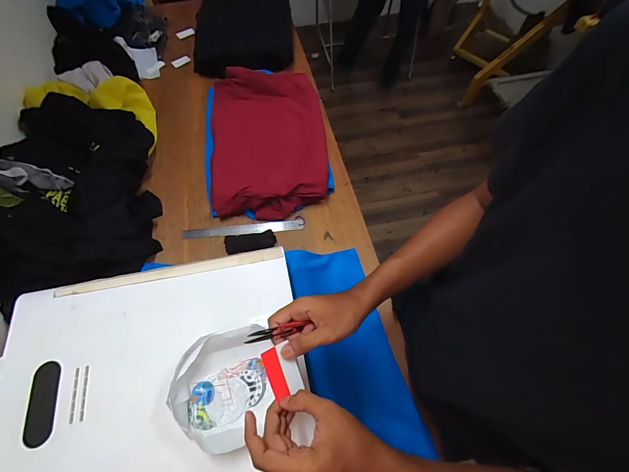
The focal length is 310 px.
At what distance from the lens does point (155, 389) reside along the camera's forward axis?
509mm

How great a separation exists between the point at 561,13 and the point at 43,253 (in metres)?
2.72

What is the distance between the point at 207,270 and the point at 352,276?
33.9cm

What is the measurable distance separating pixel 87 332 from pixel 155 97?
84.8 centimetres

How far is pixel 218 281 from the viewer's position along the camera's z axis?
0.59 meters

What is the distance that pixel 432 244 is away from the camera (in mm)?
433

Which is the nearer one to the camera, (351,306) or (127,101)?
(351,306)

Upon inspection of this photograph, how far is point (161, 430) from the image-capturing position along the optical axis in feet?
1.57

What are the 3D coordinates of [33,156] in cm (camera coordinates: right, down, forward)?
(-69.2, -19.7, 75.5)

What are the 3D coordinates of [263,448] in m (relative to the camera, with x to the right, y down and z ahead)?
(-0.050, 0.208, 0.299)

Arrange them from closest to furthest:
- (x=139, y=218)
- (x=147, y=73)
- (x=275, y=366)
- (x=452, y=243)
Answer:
(x=275, y=366), (x=452, y=243), (x=139, y=218), (x=147, y=73)

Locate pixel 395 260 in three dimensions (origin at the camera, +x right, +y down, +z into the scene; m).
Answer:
(0.114, 0.035, 0.427)

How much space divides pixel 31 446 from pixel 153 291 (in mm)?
273

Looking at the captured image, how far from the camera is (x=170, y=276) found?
23.09 inches

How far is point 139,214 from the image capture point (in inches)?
31.62

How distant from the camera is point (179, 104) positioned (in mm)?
1079

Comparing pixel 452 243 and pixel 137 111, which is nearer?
pixel 452 243

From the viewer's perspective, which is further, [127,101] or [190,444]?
[127,101]

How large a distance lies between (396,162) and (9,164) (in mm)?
1770

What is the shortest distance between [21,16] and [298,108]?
3.105 feet

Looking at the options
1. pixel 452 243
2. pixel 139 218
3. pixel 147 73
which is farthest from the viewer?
pixel 147 73

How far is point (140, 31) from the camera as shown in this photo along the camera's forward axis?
1.17 metres

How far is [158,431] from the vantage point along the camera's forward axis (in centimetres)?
47.8
